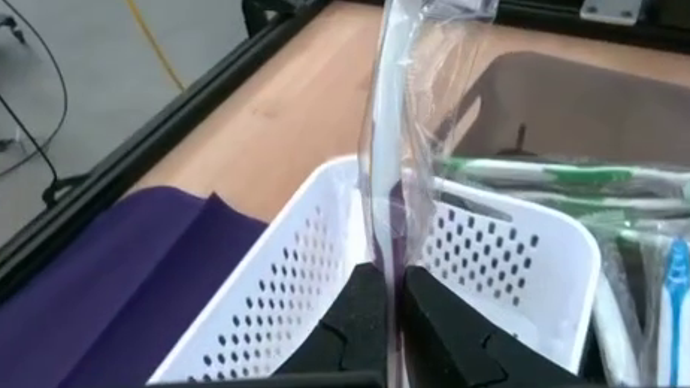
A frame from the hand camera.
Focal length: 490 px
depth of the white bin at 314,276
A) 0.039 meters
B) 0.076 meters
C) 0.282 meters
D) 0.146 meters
C
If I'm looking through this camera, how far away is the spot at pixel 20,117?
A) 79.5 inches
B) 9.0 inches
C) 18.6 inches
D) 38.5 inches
A
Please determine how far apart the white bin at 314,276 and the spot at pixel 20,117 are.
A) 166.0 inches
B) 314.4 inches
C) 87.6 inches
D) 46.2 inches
C
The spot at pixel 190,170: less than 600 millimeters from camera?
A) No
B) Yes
B
